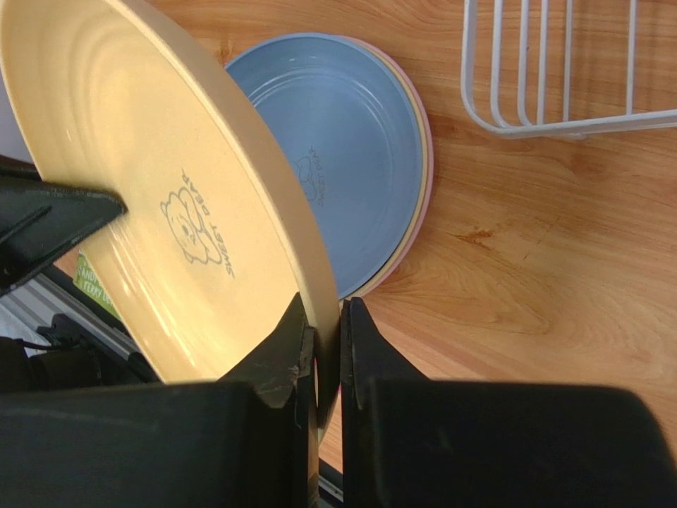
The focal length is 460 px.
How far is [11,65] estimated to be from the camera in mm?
182

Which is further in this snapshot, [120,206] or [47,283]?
[47,283]

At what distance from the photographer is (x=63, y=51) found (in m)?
0.172

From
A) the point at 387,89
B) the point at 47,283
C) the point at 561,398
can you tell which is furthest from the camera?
the point at 47,283

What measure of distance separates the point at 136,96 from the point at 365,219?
0.175 m

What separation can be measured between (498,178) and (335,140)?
4.59 inches

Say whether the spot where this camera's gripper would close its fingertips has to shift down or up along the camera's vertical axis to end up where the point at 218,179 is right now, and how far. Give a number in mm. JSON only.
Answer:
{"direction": "up", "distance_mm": 43}

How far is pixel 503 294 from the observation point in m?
0.286

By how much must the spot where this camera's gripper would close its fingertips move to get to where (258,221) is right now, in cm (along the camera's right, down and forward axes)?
(-2.4, -2.7, 0.0)

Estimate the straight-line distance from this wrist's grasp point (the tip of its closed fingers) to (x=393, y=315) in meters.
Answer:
0.183

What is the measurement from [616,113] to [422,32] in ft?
0.445

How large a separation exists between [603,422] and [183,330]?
0.228 m

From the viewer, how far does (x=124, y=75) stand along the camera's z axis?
16.4cm

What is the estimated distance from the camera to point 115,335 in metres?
0.513

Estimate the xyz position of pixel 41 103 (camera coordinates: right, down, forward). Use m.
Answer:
(-0.132, -0.067, 0.198)

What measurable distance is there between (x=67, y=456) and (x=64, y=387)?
50.8cm

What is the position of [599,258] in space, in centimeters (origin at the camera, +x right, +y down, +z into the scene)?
(14.8, 0.3, 25.8)

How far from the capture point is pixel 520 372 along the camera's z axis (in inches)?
11.04

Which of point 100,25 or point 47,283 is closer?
point 100,25

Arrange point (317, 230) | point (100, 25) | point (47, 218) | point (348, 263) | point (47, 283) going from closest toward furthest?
point (317, 230) → point (100, 25) → point (47, 218) → point (348, 263) → point (47, 283)

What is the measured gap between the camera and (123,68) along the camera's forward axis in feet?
0.531

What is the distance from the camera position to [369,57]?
11.59 inches

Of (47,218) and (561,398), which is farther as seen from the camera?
(47,218)

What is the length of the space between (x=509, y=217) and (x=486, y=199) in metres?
0.018

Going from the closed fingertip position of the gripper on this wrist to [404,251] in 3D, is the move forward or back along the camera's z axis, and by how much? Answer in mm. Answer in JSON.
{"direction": "forward", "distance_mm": 143}

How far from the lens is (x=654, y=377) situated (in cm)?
24.4

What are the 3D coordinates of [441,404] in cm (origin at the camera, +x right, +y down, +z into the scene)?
(0.8, 1.1, 3.3)
